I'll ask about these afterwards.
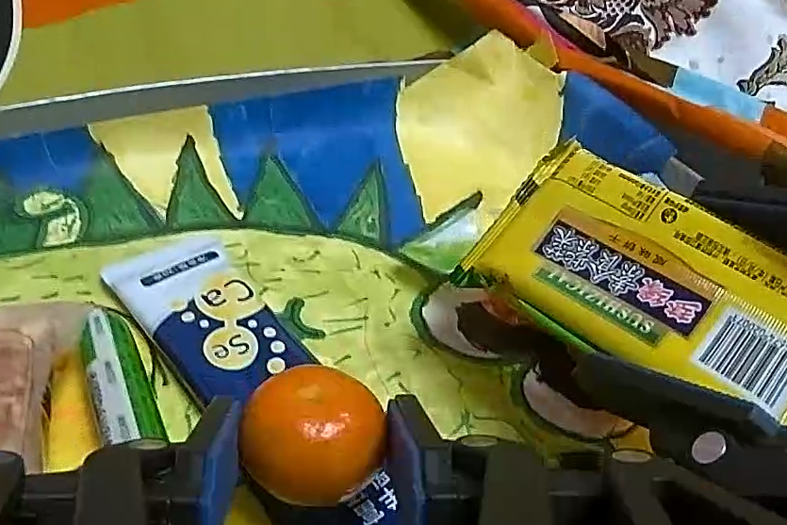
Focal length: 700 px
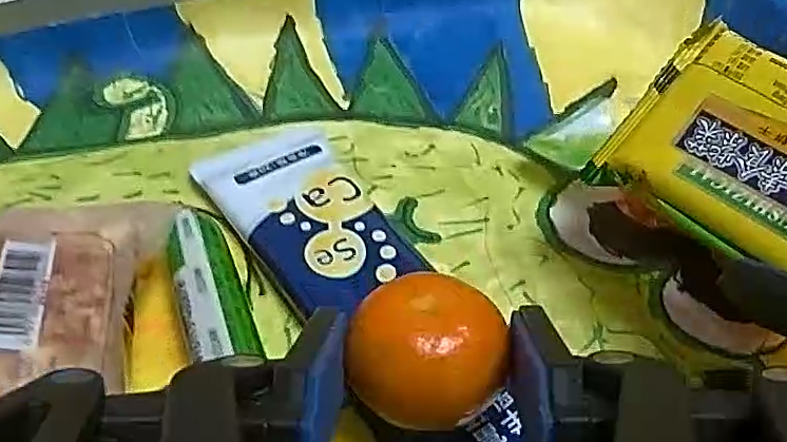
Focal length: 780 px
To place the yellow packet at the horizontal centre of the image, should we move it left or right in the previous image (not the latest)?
left
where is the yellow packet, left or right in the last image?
right
